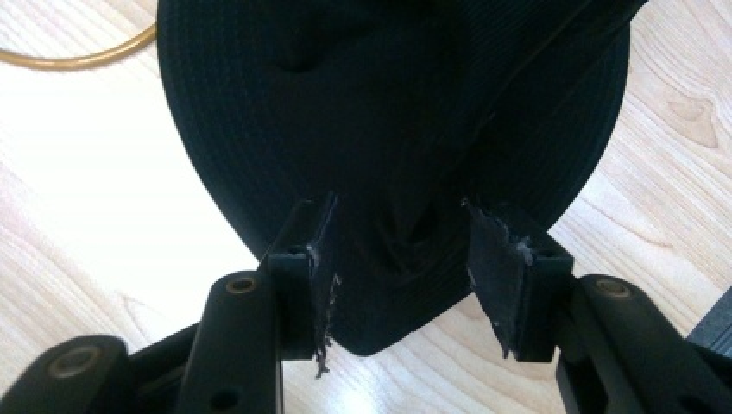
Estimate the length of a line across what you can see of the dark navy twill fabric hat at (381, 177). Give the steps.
Actual span: about 20.8 cm
Opposite edges: (201, 177), (587, 177)
Span in pixels = 587 - 201 = 386 px
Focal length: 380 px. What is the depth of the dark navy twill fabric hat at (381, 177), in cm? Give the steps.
Distance = focal length * actual span / span in pixels = 380 * 20.8 / 386 = 20.5 cm
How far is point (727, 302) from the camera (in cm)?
21.9
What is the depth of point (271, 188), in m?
0.193
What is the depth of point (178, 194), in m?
0.197
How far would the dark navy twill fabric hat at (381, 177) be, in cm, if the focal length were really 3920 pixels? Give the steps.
Distance = focal length * actual span / span in pixels = 3920 * 20.8 / 386 = 211.2 cm
